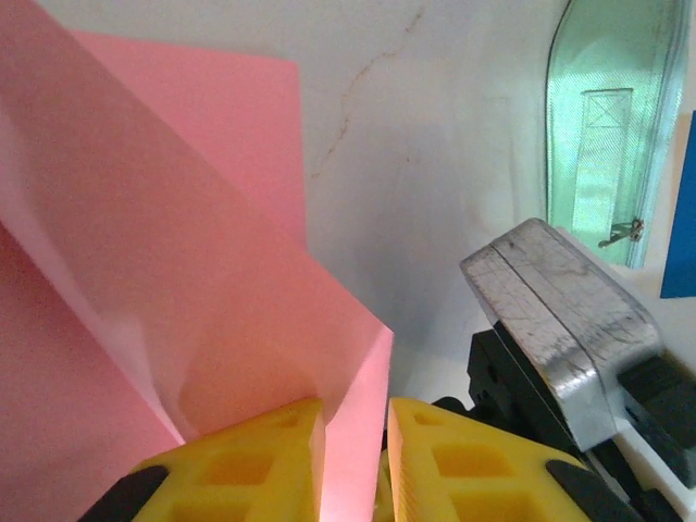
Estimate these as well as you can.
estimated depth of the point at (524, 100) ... 0.302 m
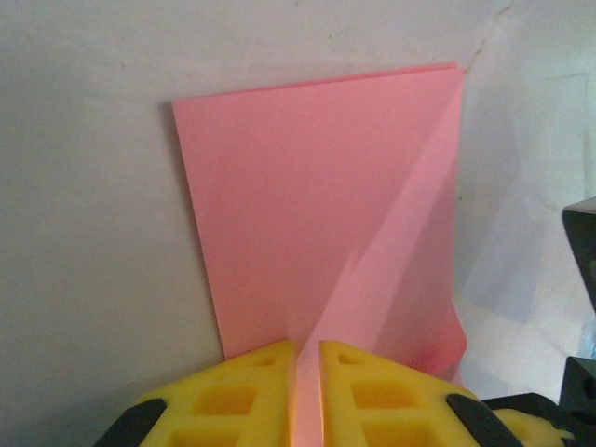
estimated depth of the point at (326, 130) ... 0.087 m
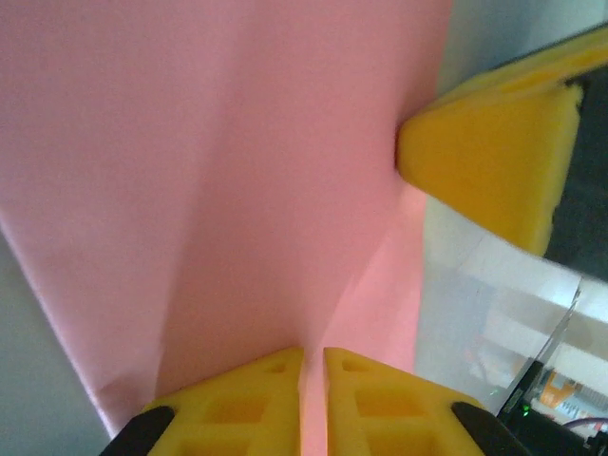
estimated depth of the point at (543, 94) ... 0.070 m
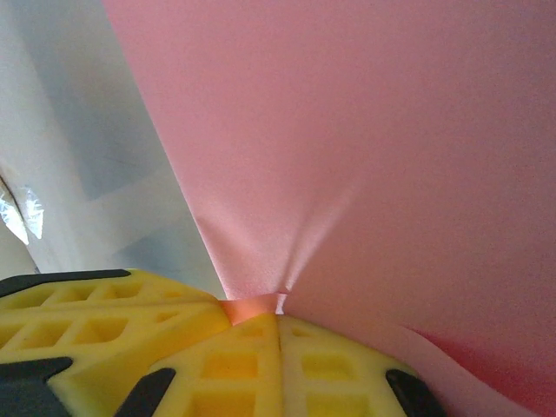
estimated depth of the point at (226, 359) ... 0.072 m
